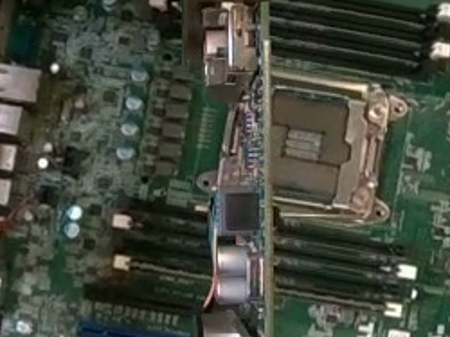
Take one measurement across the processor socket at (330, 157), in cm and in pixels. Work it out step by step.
Physical size: about 7.2 cm
Edges: (321, 217), (342, 82)
Apparent size = sqrt((342 - 321)^2 + (217 - 82)^2) = 137 px
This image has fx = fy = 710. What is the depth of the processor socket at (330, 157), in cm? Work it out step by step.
Distance from the camera = focal length * physical size / apparent size = 710 * 7.2 / 137 = 37.3 cm
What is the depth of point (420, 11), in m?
0.369
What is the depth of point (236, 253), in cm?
15.5
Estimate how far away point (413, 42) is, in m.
0.371
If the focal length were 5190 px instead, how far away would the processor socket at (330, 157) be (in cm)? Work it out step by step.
Distance from the camera = focal length * physical size / apparent size = 5190 * 7.2 / 137 = 272.8 cm
